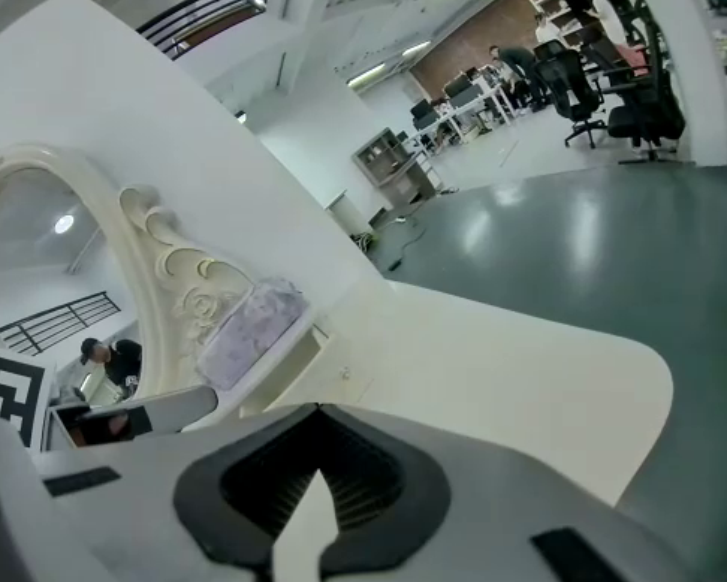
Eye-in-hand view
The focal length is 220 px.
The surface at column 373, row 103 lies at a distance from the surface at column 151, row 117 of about 461 cm.
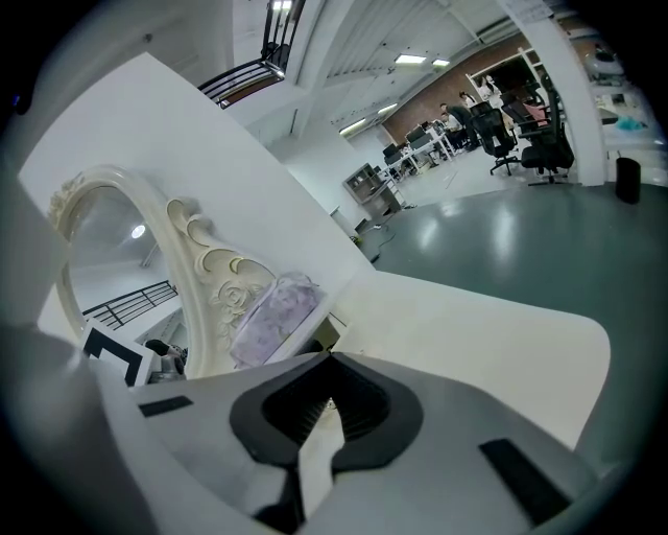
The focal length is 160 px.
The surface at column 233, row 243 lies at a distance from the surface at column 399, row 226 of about 246 cm.
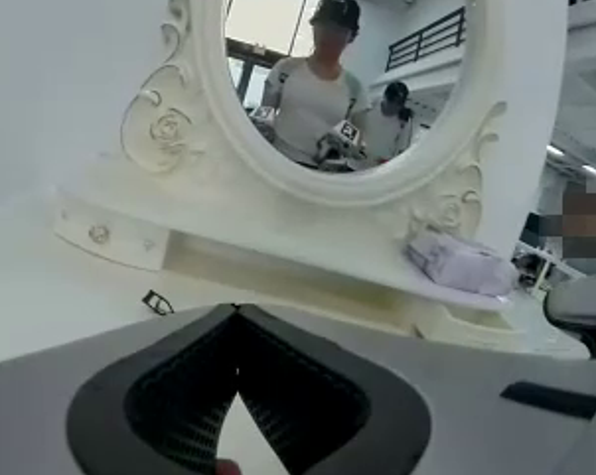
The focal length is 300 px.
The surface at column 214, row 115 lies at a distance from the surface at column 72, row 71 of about 26 cm.
